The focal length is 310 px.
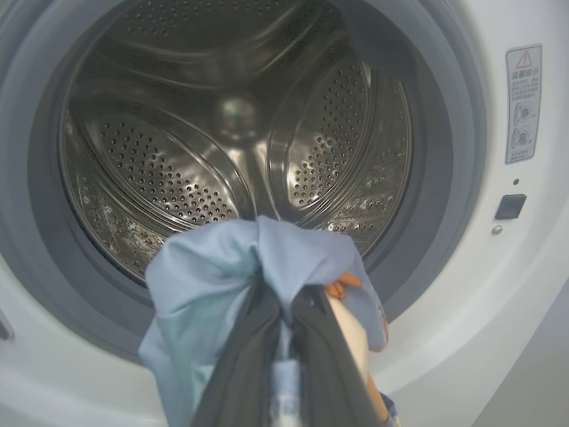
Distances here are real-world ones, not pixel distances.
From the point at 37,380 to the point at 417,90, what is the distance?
13.24 inches

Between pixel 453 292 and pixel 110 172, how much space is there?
1.428 ft

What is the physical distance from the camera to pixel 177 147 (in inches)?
18.29

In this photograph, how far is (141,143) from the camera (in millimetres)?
441

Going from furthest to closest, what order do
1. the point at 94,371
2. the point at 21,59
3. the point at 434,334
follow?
the point at 434,334, the point at 94,371, the point at 21,59

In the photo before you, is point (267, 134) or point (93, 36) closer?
point (93, 36)

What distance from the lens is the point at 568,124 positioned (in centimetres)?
20.4

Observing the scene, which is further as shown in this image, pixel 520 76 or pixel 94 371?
pixel 94 371

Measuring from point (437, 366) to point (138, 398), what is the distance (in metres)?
0.278

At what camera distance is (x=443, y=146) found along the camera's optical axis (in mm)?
215

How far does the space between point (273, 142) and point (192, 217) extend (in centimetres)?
17.7

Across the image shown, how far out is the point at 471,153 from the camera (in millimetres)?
208

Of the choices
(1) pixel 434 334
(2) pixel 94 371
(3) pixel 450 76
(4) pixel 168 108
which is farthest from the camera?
(4) pixel 168 108

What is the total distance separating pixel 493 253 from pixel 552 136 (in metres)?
0.105

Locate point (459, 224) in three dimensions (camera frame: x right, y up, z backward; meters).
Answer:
(0.136, -0.009, -0.240)

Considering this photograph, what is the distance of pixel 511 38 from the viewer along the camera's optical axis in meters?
0.172

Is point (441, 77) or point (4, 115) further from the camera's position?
point (441, 77)

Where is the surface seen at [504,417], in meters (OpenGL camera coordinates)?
(0.384, -0.356, -0.528)

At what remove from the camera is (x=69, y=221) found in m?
0.211

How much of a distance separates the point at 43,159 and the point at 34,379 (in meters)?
0.168

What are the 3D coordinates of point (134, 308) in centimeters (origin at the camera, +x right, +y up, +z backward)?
(-12.2, -7.7, -26.0)

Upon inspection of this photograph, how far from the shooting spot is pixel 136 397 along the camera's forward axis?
261mm

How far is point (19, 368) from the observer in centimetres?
21.9
